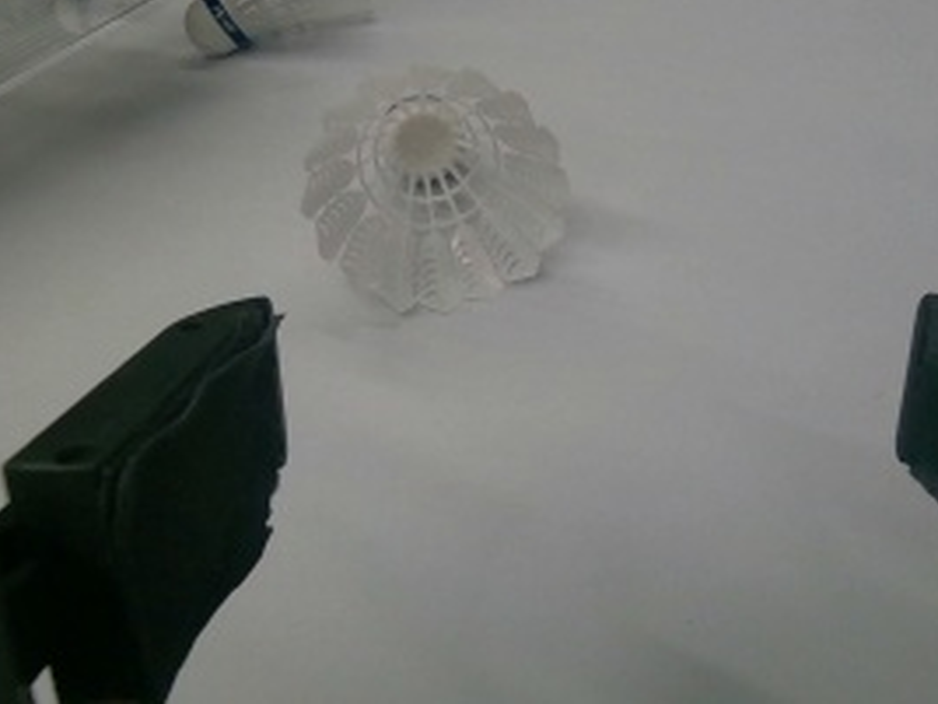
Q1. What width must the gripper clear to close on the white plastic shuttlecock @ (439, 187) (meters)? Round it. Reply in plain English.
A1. roughly 0.06 metres

